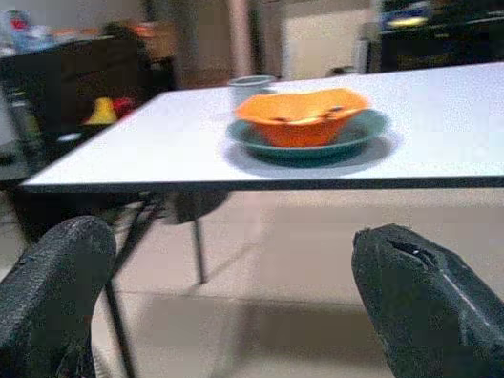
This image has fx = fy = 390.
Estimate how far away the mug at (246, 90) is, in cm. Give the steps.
Actual span ≈ 7.6 cm
Opposite edges: (231, 94), (271, 84)
Span in pixels = sqrt((271 - 231)^2 + (94 - 84)^2) = 41 px
Depth = focal length * actual span / span in pixels = 390 * 7.6 / 41 = 72.3 cm
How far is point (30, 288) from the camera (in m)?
0.065
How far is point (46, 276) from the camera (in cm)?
6.7
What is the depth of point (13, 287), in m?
0.066
